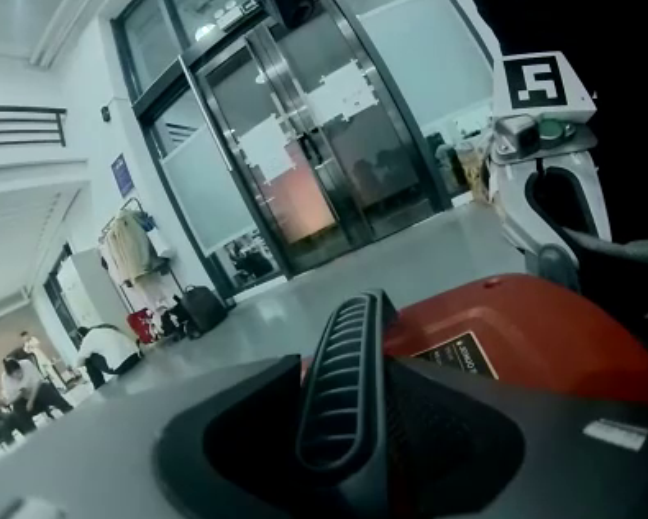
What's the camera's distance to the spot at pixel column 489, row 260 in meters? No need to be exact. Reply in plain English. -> The range from the camera to the spot at pixel column 489, row 260 is 1.0 meters.
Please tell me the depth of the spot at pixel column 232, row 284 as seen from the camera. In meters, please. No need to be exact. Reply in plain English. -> The picture puts the spot at pixel column 232, row 284 at a depth of 3.0 meters.
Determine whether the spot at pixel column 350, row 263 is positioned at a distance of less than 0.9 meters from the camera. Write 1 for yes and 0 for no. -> 0
